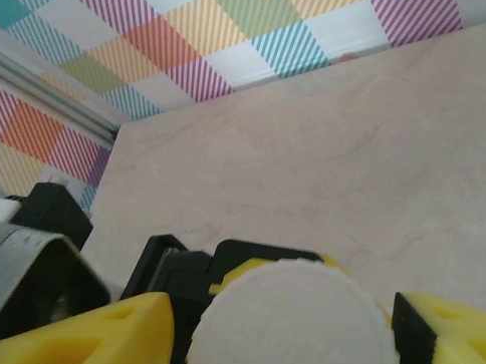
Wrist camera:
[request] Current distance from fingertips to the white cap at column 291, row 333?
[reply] 0.017 metres.
